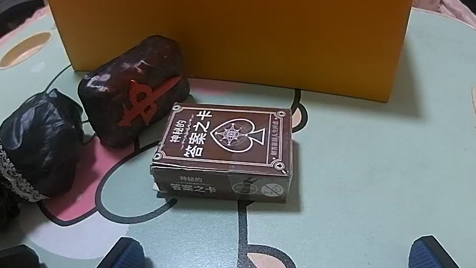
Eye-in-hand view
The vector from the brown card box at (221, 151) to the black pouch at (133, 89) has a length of 7 cm.
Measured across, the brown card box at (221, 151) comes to 6 cm.
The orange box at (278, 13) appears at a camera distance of 16 cm.
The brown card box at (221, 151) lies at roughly 13 cm from the camera.
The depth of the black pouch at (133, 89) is 16 cm.
